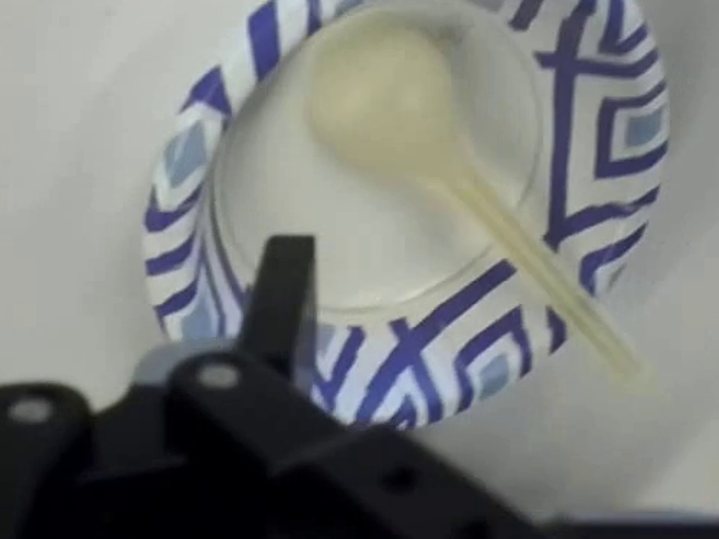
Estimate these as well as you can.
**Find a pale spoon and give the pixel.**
[382, 97]

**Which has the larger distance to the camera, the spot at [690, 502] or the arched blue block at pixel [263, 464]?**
can't see any arched blue block

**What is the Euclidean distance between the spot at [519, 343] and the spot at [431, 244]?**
4.1 centimetres

